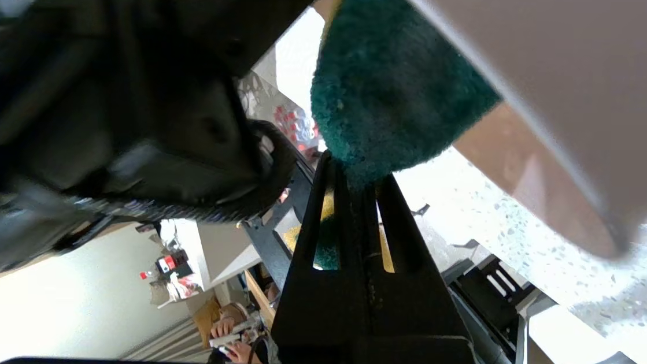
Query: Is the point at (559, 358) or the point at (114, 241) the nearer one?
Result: point at (559, 358)
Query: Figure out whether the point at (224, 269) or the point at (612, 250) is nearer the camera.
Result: point at (612, 250)
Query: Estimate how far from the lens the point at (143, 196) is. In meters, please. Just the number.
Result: 0.125
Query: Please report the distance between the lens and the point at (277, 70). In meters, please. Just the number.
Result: 0.379
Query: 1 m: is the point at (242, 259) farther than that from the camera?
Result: yes
